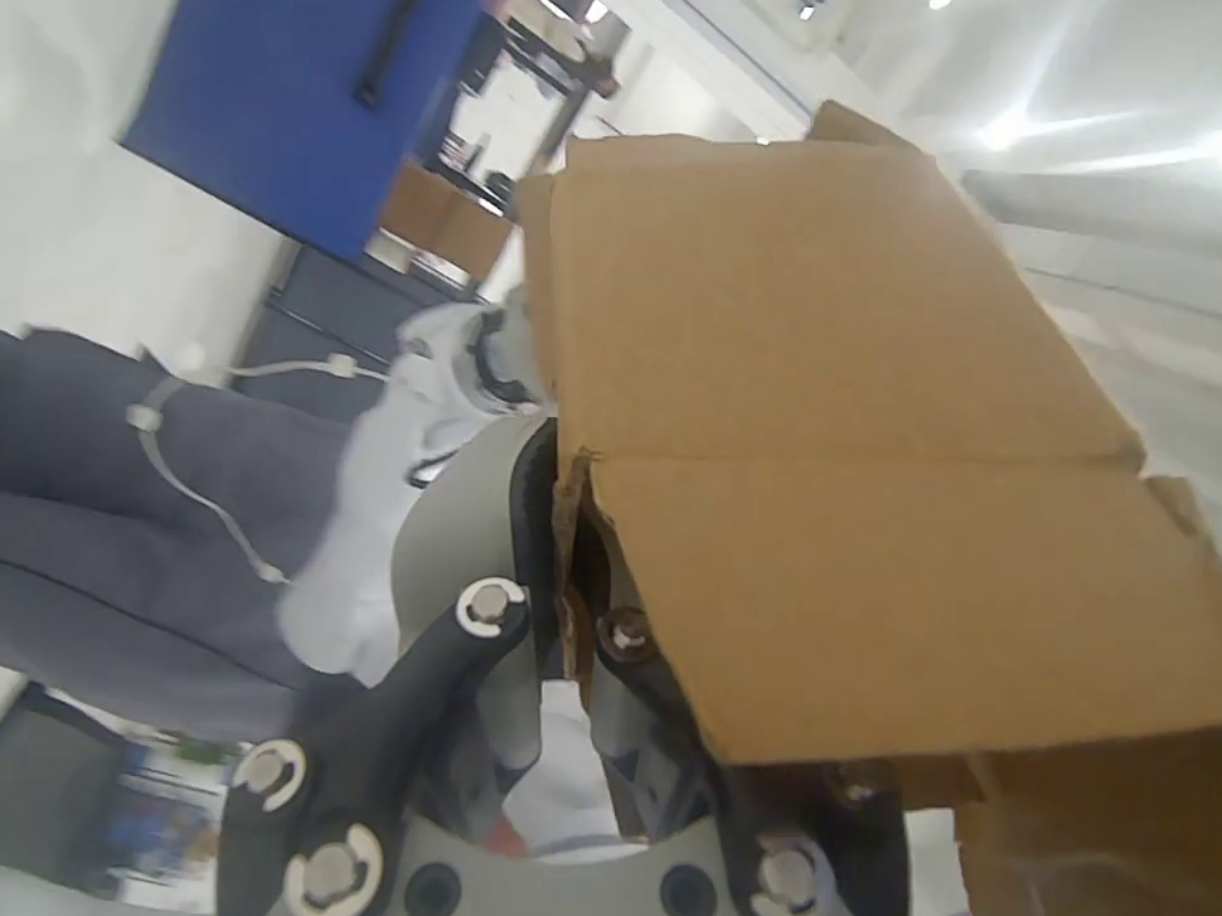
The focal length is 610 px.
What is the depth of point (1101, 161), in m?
4.145
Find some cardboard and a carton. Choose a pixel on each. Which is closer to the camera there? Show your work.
Cardboard: pixel (426, 212), depth: about 72.8 cm
Carton: pixel (886, 520), depth: about 8.2 cm
Depths: 8.2 < 72.8
Answer: carton
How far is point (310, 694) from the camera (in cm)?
70.8
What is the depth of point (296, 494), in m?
0.782
